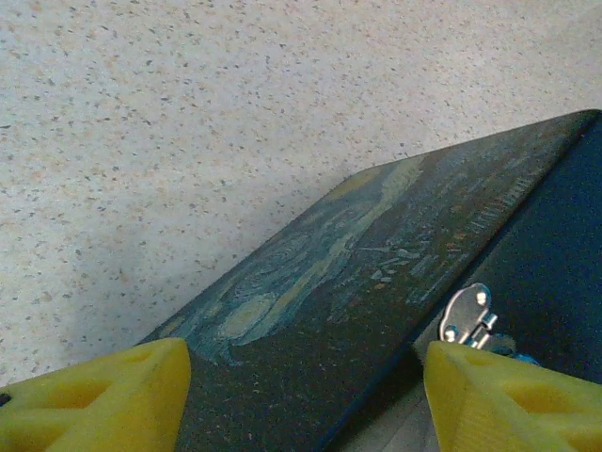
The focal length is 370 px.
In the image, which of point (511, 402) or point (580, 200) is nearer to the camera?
point (511, 402)

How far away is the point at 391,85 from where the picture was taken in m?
0.331

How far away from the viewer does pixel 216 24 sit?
0.859 feet

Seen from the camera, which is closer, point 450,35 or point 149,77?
point 149,77

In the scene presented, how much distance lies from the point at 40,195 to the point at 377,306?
0.202m

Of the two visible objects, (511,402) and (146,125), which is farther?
(146,125)

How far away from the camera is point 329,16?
30.6cm

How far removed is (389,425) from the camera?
9.4cm

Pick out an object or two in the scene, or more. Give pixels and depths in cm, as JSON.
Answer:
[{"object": "swirl-painted lid", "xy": [329, 273], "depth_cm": 15.6}, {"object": "small silver hasp", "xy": [467, 315], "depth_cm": 10.6}]

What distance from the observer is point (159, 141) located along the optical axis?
24.0cm

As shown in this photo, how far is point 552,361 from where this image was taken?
4.92 inches

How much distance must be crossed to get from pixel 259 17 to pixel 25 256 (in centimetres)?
22.7

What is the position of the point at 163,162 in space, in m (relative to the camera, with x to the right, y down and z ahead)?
(-0.090, -0.041, 0.240)

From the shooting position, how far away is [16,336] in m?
0.200

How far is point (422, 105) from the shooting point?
1.137ft

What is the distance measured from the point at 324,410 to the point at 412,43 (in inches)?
13.76

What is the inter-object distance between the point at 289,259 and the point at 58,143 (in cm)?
15.3

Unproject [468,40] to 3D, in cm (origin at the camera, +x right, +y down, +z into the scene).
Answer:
(17.7, -19.5, 38.3)
